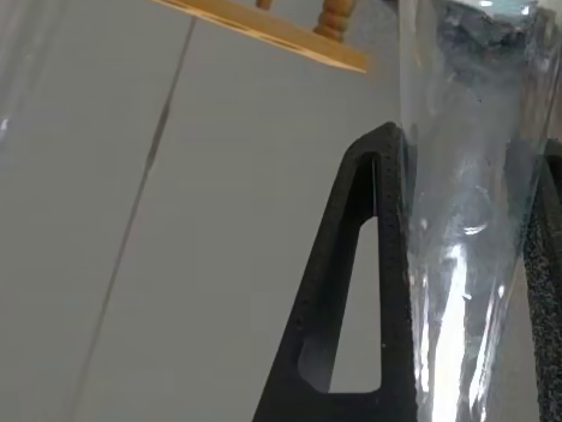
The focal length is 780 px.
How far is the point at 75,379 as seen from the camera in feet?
2.004

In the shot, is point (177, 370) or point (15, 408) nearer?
point (15, 408)

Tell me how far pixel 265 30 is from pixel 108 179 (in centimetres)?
26.7

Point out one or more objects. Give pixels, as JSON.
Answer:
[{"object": "blue tube", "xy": [477, 174]}]

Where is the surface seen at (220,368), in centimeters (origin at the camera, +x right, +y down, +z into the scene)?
(-4.7, 13.2, 67.3)

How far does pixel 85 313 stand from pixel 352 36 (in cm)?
30.0

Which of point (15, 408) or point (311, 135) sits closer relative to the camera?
point (15, 408)

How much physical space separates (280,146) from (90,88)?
0.162m

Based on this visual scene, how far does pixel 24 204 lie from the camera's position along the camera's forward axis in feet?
1.802

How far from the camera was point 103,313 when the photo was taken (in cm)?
60.5

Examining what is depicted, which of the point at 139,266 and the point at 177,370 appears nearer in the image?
the point at 139,266

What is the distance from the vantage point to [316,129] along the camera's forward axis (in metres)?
0.652

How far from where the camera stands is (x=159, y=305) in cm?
62.6

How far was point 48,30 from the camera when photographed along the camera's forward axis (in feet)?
1.697

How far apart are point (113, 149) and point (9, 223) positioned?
83 mm

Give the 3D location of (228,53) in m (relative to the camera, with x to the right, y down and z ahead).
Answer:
(-0.036, -0.118, 0.587)

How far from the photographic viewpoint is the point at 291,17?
1.983 feet

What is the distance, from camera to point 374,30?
2.124 feet
